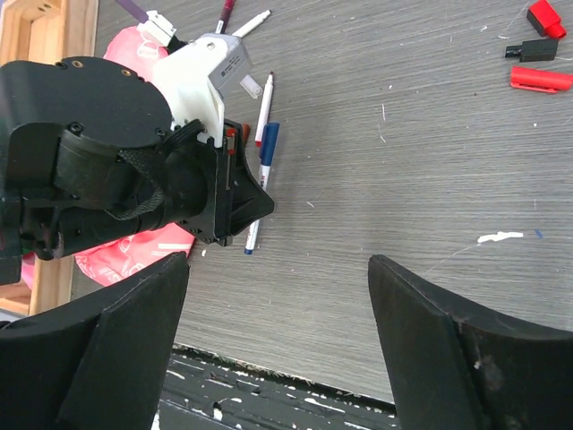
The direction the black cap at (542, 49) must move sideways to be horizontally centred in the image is left.
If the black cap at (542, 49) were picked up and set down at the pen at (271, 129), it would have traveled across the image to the left.
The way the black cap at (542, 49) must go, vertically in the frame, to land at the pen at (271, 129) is down.
